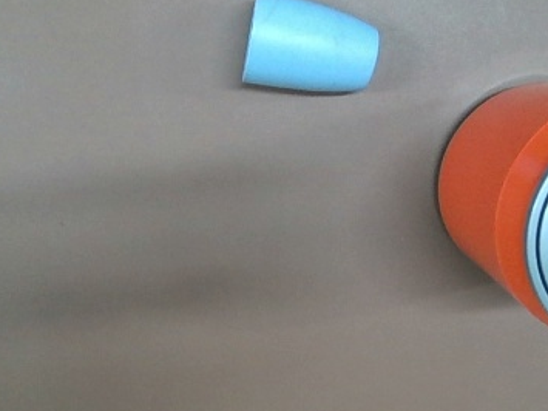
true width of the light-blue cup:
2.7 in
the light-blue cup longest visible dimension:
4.2 in
